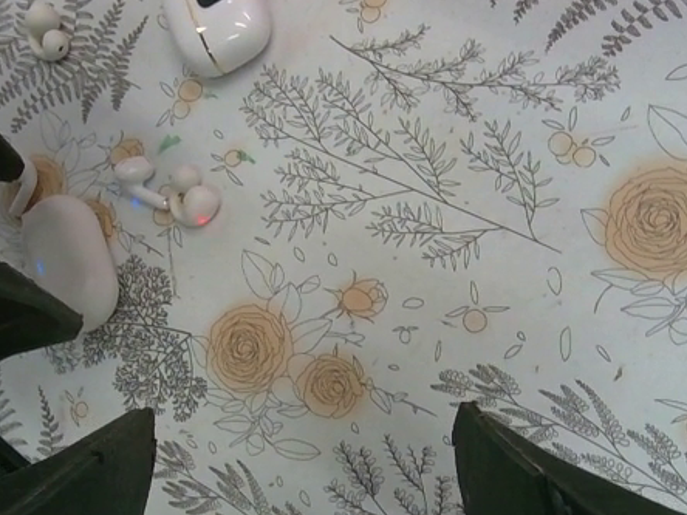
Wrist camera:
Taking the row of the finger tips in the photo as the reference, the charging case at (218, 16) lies above it.
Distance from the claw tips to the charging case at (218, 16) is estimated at 8 in.
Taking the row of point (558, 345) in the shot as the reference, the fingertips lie below it.
